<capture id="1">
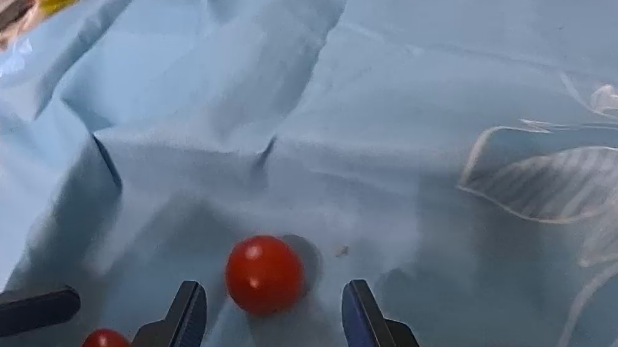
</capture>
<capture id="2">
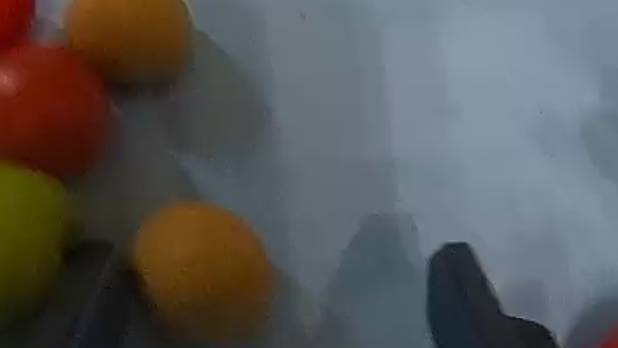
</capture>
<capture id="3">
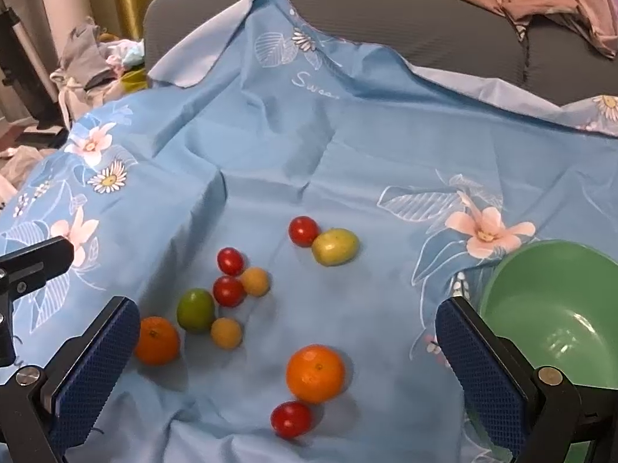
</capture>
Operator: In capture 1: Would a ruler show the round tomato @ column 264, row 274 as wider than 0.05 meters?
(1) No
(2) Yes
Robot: (1) No
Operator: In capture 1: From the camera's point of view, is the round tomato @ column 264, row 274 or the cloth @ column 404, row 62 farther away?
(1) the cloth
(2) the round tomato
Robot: (1) the cloth
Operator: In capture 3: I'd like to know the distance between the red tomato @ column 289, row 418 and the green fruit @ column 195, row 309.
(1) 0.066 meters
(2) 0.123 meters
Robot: (2) 0.123 meters
